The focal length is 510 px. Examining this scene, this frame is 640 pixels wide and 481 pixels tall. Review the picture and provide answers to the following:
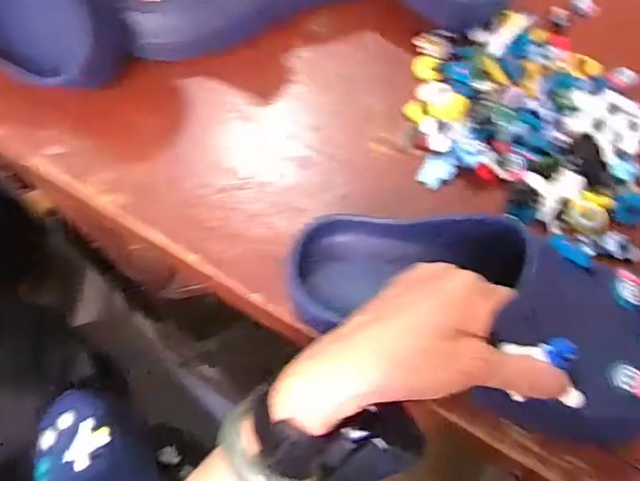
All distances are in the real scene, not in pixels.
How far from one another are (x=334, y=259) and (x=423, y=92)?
17.4 centimetres

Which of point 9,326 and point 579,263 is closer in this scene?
point 579,263

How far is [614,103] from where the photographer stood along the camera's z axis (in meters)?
0.418

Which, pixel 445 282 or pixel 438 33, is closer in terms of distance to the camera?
pixel 445 282

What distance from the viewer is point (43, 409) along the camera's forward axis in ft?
1.980

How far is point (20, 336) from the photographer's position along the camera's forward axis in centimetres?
59.4

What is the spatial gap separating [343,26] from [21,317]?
0.476 metres

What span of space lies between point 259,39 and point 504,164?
0.841 ft

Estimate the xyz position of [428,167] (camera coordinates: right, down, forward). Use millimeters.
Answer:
(87, -58, 398)

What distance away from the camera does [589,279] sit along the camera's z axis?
0.294 m

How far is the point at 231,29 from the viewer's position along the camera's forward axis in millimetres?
471

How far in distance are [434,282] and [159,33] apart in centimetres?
34.3

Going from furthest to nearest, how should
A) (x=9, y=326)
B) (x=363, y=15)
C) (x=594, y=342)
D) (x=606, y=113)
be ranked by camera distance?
(x=9, y=326)
(x=363, y=15)
(x=606, y=113)
(x=594, y=342)

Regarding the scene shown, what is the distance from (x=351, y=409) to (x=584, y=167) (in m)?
0.267

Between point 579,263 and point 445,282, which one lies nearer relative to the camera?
point 445,282

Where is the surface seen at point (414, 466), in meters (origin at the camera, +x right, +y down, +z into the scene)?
(0.111, 0.264, 0.600)

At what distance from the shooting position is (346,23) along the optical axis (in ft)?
1.553

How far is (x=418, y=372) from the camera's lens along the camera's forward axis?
0.256m

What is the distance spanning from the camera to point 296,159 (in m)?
0.429

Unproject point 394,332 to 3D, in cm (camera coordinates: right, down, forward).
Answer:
(3.9, 4.7, 26.0)

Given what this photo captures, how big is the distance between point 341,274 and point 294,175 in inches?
4.30

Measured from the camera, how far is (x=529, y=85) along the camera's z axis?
15.94 inches

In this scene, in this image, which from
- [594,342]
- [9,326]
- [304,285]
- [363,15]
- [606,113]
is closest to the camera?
[594,342]
